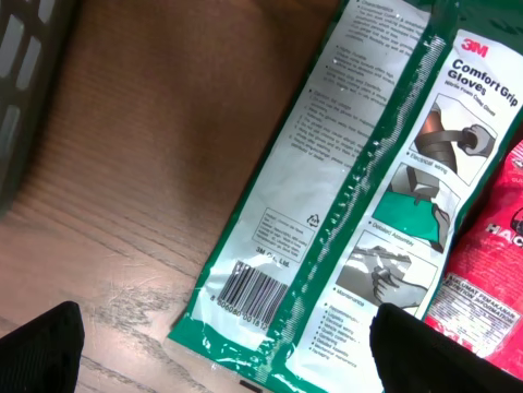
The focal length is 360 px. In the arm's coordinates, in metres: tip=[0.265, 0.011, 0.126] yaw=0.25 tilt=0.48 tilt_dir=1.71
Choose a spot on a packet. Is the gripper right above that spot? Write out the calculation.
Packet: pixel (432, 67)
Where the gripper would land: (211, 254)
Offset right in the image ≈ 0.134 m
Offset up in the image ≈ 0.117 m
Image right, in the arm's axes = (cos(yaw), sin(yaw)) = (cos(0.25), sin(0.25)) = (0.969, 0.247)
Image up, in the arm's axes = (-sin(yaw), cos(yaw)) = (-0.247, 0.969)
Move = offset right · image right + offset up · image up = 0.134 · (0.969, 0.247) + 0.117 · (-0.247, 0.969) = (0.101, 0.146) m
New position = tip + move = (0.265, 0.011) + (0.101, 0.146) = (0.366, 0.157) m
Distance to move = √(0.101² + 0.146²) = 0.178 m
Lined up (within 0.02 m)? 0.178 ≥ 0.02, so no
